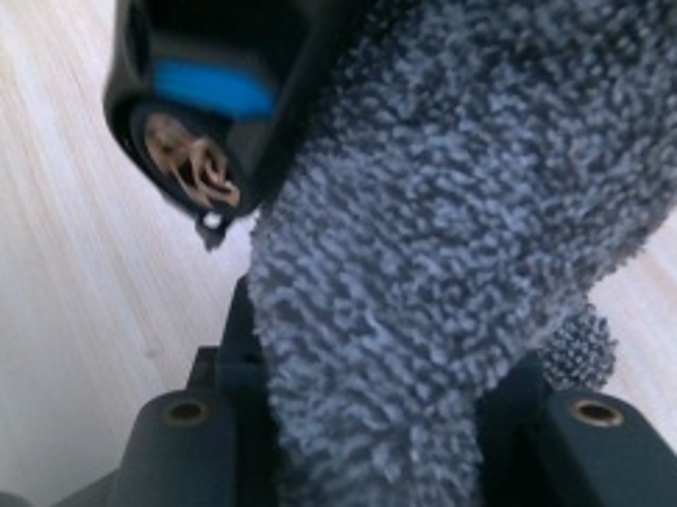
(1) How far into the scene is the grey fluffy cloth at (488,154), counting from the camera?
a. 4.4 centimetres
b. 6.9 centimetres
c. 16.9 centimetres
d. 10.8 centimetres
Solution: b
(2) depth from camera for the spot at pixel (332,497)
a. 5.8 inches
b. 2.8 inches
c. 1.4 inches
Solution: b
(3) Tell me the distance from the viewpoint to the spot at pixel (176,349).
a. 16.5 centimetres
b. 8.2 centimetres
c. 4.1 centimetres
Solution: a
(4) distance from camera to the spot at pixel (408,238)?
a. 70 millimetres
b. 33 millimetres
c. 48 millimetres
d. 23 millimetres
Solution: a
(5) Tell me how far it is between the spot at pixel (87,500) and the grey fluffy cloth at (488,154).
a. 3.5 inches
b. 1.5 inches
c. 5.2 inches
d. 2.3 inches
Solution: d
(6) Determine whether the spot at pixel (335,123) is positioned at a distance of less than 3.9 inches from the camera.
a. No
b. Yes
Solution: b
